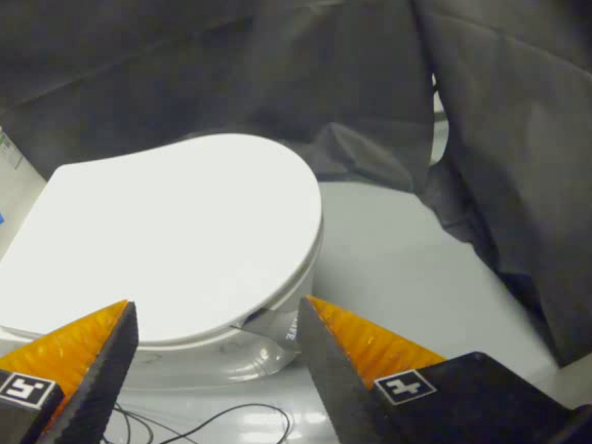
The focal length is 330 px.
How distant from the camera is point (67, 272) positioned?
32.8 cm

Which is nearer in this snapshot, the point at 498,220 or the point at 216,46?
the point at 498,220

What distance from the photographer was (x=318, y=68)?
88.0 cm

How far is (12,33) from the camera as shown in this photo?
0.531 meters

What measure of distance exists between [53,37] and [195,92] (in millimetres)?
501

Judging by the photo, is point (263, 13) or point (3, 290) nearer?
point (3, 290)

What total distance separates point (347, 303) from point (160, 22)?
96.9 centimetres

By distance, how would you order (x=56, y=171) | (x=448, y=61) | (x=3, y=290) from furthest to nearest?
1. (x=448, y=61)
2. (x=56, y=171)
3. (x=3, y=290)

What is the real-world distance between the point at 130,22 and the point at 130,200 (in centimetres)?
68.2

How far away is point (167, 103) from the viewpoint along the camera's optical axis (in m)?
0.915

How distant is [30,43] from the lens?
0.587m

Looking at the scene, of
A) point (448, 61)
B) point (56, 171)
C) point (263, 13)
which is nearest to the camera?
point (56, 171)

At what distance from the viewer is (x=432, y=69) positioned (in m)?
0.725

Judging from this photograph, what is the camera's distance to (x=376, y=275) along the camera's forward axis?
799 mm

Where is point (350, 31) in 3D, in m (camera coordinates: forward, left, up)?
(0.756, -0.182, 0.580)

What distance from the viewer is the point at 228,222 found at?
1.185ft

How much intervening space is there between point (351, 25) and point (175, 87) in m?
0.572

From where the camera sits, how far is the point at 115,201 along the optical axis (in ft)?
1.333

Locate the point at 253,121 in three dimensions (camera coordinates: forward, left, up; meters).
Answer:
(1.022, 0.130, 0.372)

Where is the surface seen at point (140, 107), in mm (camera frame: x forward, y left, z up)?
(899, 484, 413)

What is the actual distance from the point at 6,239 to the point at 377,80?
3.248 feet

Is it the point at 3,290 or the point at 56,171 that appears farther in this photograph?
the point at 56,171

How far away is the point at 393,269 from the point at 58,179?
773mm
